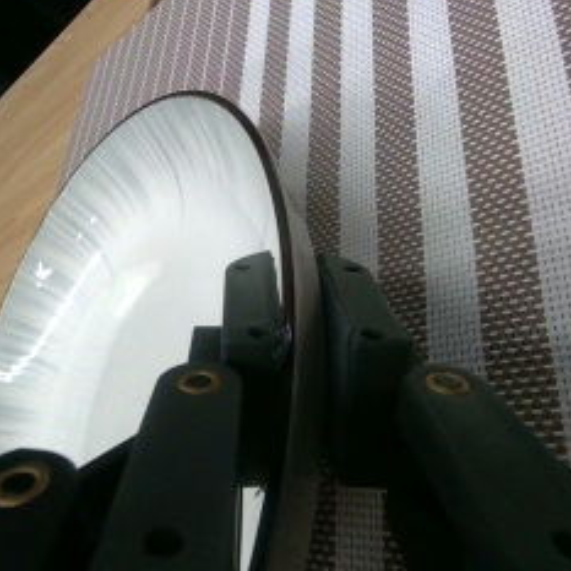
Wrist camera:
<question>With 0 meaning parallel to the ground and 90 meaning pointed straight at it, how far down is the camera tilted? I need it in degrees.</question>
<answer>Roughly 44 degrees.</answer>
